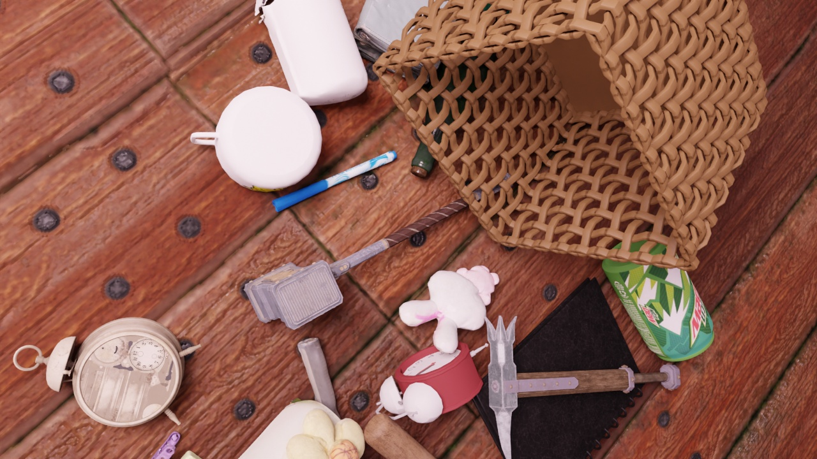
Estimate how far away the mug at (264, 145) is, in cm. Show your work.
Edges: (227, 176), (309, 106)
Physical size parallel to the image plane ≈ 10.0 cm
Size in pixels = √((309 - 227)² + (176 - 106)²) = 108 px
Focal length ≈ 590 px
Depth = focal length · physical size / size in pixels = 590 · 10.0 / 108 = 54.6 cm
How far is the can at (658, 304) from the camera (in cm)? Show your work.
Edges: (628, 262), (685, 360)
Physical size parallel to the image plane ≈ 13.9 cm
Size in pixels = √((685 - 628)² + (360 - 262)²) = 113 px
Depth = focal length · physical size / size in pixels = 590 · 13.9 / 113 = 72.6 cm
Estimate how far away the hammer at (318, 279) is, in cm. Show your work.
Edges: (252, 306), (466, 205)
Physical size parallel to the image plane ≈ 24.4 cm
Size in pixels = √((466 - 252)² + (306 - 205)²) = 237 px
Depth = focal length · physical size / size in pixels = 590 · 24.4 / 237 = 60.7 cm
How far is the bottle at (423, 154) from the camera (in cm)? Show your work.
Edges: (482, 66), (418, 177)
Physical size parallel to the image plane ≈ 13.8 cm
Size in pixels = √((482 - 418)² + (177 - 66)²) = 128 px
Depth = focal length · physical size / size in pixels = 590 · 13.8 / 128 = 63.6 cm
